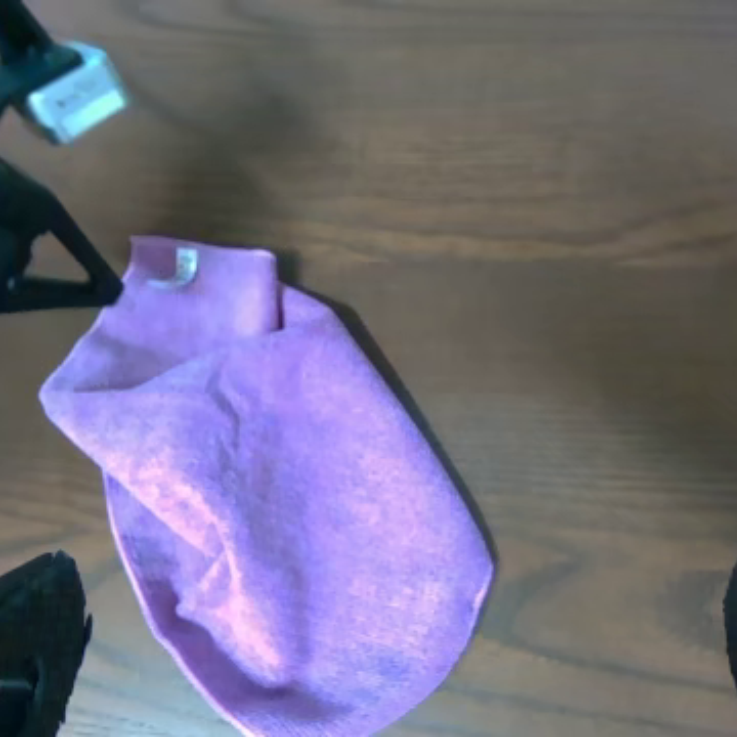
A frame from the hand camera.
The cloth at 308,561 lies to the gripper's left.
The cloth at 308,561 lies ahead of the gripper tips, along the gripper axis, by 19.7 cm.
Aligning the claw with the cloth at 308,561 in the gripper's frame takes 4.6 cm left and 16.3 cm down.
